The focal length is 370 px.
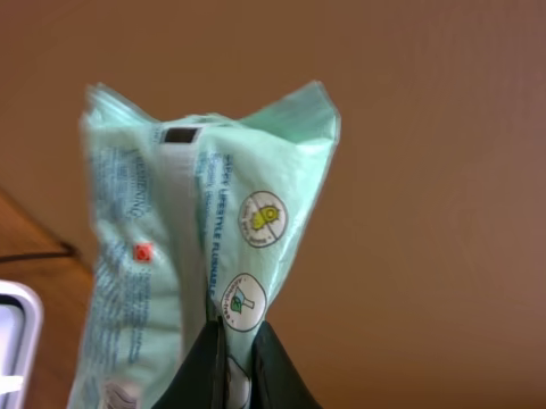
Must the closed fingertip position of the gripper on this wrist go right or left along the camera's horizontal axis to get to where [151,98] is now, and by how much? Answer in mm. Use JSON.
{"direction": "left", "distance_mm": 75}

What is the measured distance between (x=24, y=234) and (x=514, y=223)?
0.409m

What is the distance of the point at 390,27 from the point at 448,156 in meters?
0.096

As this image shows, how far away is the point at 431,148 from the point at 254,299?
212 millimetres

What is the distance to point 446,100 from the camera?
23.6 cm

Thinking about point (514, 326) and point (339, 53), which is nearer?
point (339, 53)

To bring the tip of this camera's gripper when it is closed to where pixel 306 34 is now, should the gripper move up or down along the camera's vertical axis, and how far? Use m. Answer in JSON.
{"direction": "up", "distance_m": 0.134}

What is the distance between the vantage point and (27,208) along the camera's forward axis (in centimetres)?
32.4

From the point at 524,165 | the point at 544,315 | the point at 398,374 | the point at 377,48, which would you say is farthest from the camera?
the point at 398,374

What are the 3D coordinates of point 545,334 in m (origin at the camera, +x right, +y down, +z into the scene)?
(0.249, 0.120, 0.361)

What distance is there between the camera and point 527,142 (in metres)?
0.249

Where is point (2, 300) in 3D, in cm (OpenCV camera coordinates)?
(-16.0, 5.7, 20.3)

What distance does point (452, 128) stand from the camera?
0.247 meters

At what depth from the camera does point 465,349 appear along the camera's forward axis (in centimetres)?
38.9

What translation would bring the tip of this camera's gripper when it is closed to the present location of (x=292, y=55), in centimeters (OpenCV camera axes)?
(2.1, -12.5, 13.0)

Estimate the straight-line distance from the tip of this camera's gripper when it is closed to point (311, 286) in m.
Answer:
0.267

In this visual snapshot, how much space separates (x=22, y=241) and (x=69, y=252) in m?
0.048

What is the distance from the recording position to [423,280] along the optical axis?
13.19 inches

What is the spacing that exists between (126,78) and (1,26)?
0.284ft

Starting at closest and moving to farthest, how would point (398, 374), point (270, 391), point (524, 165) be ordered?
point (270, 391)
point (524, 165)
point (398, 374)

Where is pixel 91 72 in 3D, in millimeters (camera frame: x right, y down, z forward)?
(-123, -90, 239)

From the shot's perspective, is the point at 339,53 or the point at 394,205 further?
the point at 394,205

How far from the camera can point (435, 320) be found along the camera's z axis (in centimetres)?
36.8

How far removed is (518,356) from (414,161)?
0.260 meters

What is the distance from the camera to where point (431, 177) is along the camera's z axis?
27.0cm

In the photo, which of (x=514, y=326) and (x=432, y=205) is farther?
(x=514, y=326)

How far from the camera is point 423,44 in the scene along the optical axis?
21.7 cm
